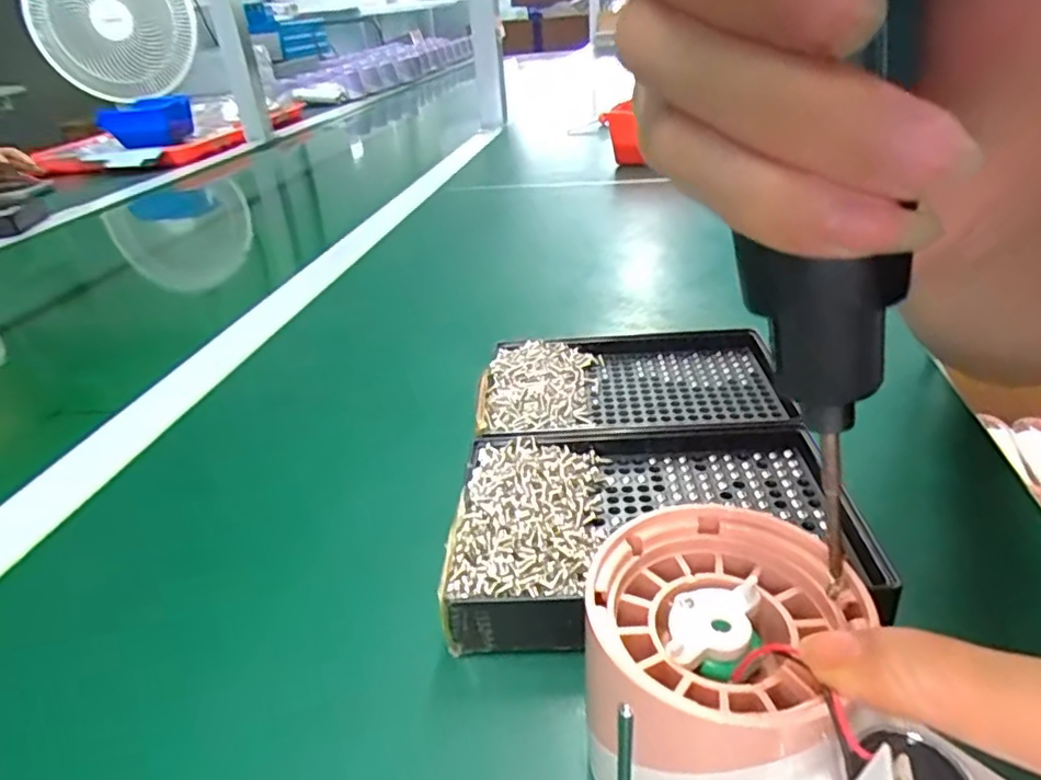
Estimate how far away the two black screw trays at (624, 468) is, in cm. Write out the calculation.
Edges: (452, 526), (828, 526)
Actual span ≈ 15.5 cm
Span in pixels = 828 - 452 = 376 px
Focal length ≈ 670 px
Distance = focal length × actual span / span in pixels = 670 × 15.5 / 376 = 27.6 cm
